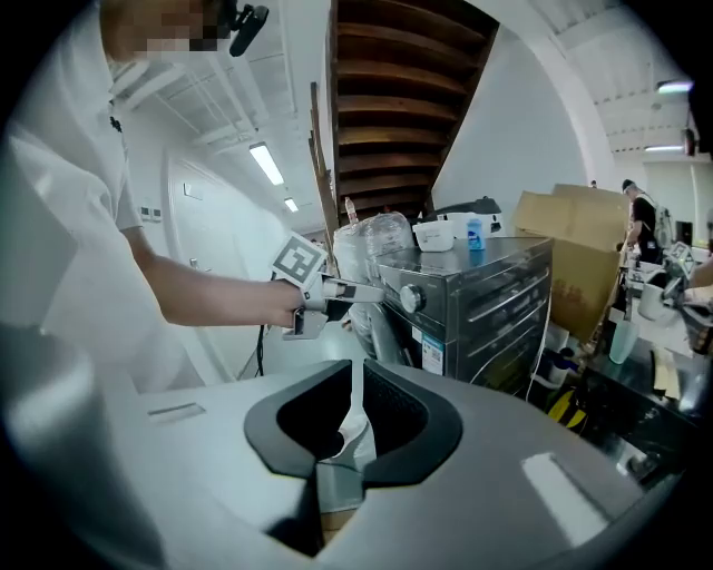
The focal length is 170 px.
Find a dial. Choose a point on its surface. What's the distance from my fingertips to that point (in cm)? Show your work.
Where the fingertips would meet: pixel (346, 359), depth ≈ 10.7 cm
Dial: pixel (413, 297), depth ≈ 35.5 cm
Ahead = object depth − fingertip depth = 35.5 − 10.7 = 24.8 cm
Right of the fingertips ≈ 13.2 cm
Down from the fingertips ≈ -1.4 cm
Straight-line distance = √(ahead² + right² + down²) = √(24.8² + 13.2² + (-1.4)²) = 28.1 cm
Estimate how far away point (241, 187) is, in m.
2.202
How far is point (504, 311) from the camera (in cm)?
32.2
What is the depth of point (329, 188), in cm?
184.5
